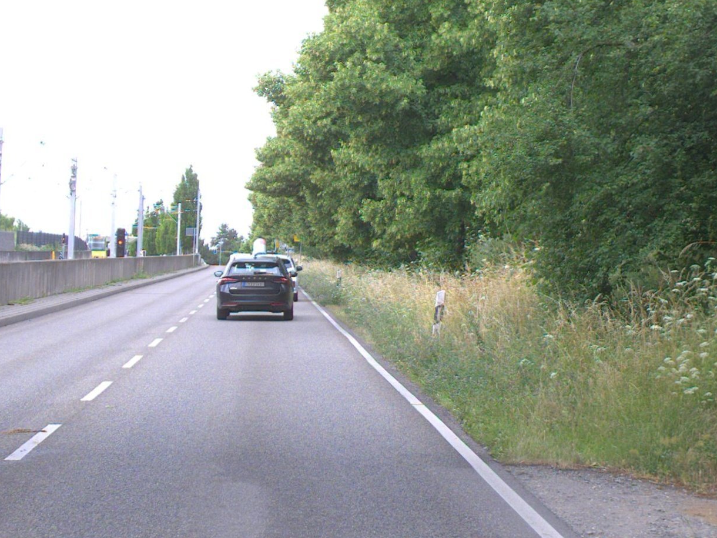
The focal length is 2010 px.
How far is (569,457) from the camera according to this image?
15.0 metres

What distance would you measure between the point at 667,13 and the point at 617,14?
3.38 metres

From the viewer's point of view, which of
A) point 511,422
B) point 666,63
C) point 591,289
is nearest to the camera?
point 511,422

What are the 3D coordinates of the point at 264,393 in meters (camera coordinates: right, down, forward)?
(-1.04, 1.35, 22.09)

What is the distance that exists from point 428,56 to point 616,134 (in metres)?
18.2

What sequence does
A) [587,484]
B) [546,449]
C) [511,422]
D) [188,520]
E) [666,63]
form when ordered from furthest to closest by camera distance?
[666,63]
[511,422]
[546,449]
[587,484]
[188,520]

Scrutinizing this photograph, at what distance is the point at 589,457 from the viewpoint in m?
15.2

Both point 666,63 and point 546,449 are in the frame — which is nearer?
point 546,449

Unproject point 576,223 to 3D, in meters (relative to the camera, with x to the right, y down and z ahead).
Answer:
(2.48, -0.51, 23.08)

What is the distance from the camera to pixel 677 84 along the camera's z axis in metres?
20.0

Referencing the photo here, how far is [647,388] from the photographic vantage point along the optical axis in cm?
1650

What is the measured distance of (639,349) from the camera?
19463mm

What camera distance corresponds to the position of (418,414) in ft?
64.0

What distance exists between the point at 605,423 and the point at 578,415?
0.79 metres

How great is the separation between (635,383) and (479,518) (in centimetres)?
569

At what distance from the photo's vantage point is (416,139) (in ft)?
133

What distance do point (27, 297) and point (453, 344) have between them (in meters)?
26.1

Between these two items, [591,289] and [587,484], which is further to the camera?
[591,289]

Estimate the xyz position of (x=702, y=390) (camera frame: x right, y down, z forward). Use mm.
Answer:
(2688, 940, 15824)

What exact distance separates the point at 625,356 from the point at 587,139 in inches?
103

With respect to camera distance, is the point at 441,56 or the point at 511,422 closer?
the point at 511,422

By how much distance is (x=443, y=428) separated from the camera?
18.0 metres

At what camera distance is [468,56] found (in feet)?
131
